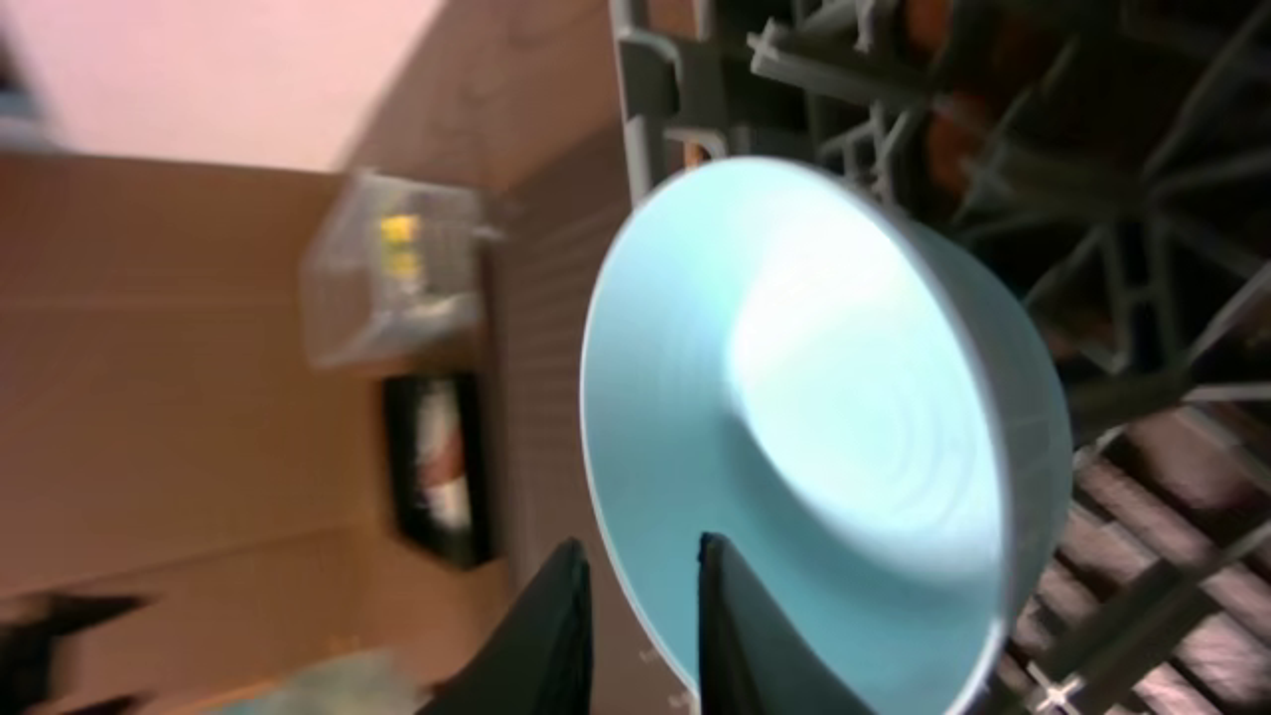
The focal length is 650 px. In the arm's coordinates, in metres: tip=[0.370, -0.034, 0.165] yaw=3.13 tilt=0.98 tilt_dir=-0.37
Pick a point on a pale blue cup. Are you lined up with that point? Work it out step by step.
Pale blue cup: pixel (827, 416)
Spot straight below the gripper: (943, 481)
Gap right in the image ~ -0.033 m
Gap up in the image ~ 0.010 m
Image right, in the arm's axes = (cos(yaw), sin(yaw)) = (cos(3.13), sin(3.13)) = (-1.000, 0.012)
Image up, in the arm's axes = (-sin(yaw), cos(yaw)) = (-0.012, -1.000)
Move = gap right * image right + gap up * image up = -0.033 * (-1.000, 0.012) + 0.010 * (-0.012, -1.000) = (0.033, -0.010) m
Target = tip + move = (0.370, -0.034) + (0.033, -0.010) = (0.403, -0.044) m
Distance to move = sqrt(0.033**2 + (-0.010)**2) = 0.034 m
Lined up (within 0.02 m)? 0.034 >= 0.02, so no
